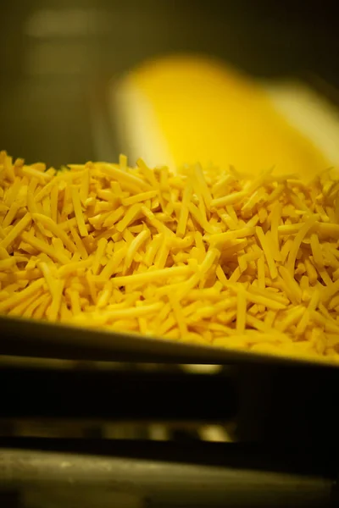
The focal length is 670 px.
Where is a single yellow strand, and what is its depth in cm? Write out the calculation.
Position in the image: (152, 276)
Opposite edges: (113, 283), (191, 269)
Apparent size = sqrt((191 - 113)^2 + (283 - 269)^2) = 79 px
Actual size: about 4.2 cm
Depth = focal length * actual size / apparent size = 670 * 4.2 / 79 = 35.6 cm
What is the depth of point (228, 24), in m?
0.530
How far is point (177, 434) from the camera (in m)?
0.332
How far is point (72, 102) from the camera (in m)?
0.513
